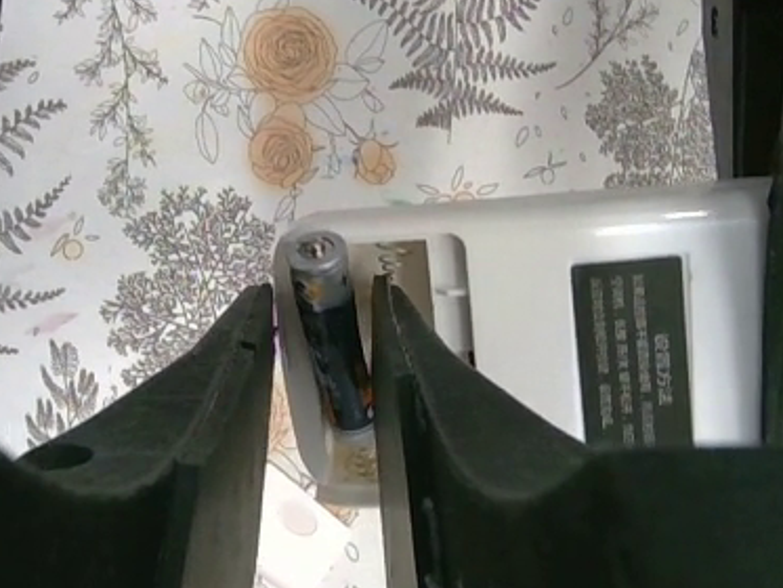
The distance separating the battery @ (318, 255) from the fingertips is 1.7 centimeters.
